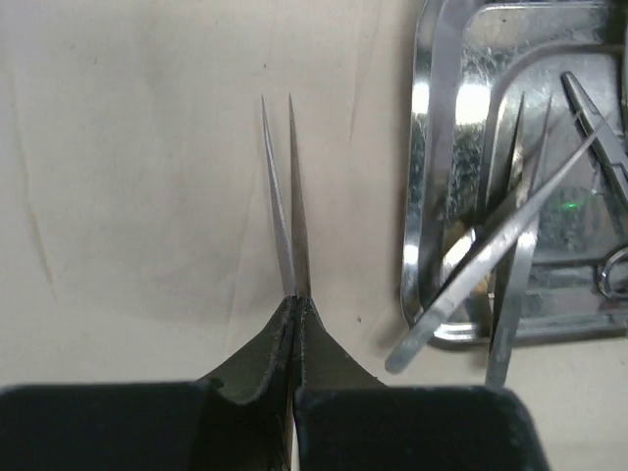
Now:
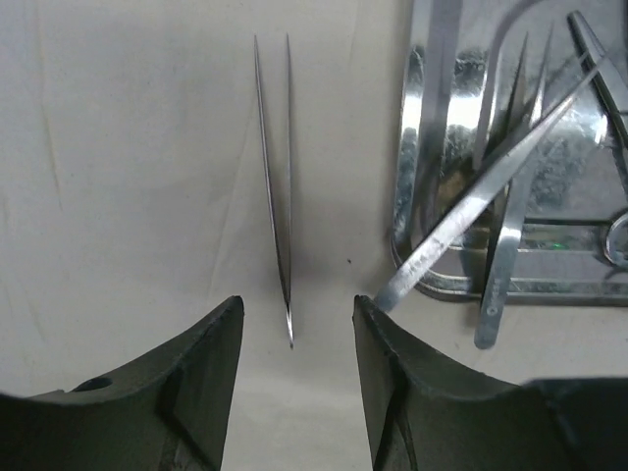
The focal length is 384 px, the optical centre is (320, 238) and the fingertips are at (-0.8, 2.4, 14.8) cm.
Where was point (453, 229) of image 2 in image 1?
[463, 289]
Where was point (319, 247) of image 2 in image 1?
[329, 311]
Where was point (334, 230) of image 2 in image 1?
[343, 293]
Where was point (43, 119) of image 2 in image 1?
[29, 215]
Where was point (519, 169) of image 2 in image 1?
[522, 231]
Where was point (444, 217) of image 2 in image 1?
[453, 278]
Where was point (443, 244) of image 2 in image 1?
[453, 304]
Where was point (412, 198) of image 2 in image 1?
[419, 257]
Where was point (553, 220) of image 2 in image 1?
[553, 264]
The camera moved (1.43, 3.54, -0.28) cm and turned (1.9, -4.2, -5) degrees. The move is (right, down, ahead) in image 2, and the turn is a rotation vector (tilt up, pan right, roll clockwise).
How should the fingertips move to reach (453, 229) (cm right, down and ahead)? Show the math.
In image 1: (463, 289)
Lens distortion: small
With the camera's turn undone = (463, 289) rotated by (-1.9, 4.2, 5) degrees = (491, 318)
Shift in y = 318 - 229 = 89 px
Pixels from centre = 318 - 238 = 80 px
Depth = (focal length · move down - pixels from centre · move ahead) / shift = (384 · 3.54 - 80 · (-0.28)) / 89 = (1359.36 - (-22.4)) / 89 = 1381.76 / 89 = 15.5 cm
Right of the camera = (x - centre x) · depth / focal length = (453 - 320) · 15.5 / 384 = 5.4 cm
Down from the camera = (y - centre y) · depth / focal length = (229 - 238) · 15.5 / 384 = -0.4 cm
From the fingertips = (right, down, depth) - fingertips = (5.4, -0.4, 15.5) - (-0.8, 2.4, 14.8) = (6.2, -2.8, 0.7) cm
Between the fingers? no
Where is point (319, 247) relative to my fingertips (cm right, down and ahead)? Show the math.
In image 1: (329, 311)
Lens distortion: small
With the camera's turn undone = (329, 311) rotated by (-1.9, 4.2, 5) degrees = (350, 326)
Shift in y = 326 - 247 = 79 px
Pixels from centre = 326 - 238 = 88 px
Depth = (focal length · move down - pixels from centre · move ahead) / shift = (384 · 3.54 - 88 · (-0.28)) / 79 = (1359.36 - (-24.64)) / 79 = 1384 / 79 = 17.5 cm
Right of the camera = (x - centre x) · depth / focal length = (319 - 320) · 17.5 / 384 = 0.0 cm
Down from the camera = (y - centre y) · depth / focal length = (247 - 238) · 17.5 / 384 = 0.4 cm
From the fingertips = (right, down, depth) - fingertips = (0.0, 0.4, 17.5) - (-0.8, 2.4, 14.8) = (0.8, -2.0, 2.7) cm
Between the fingers? no
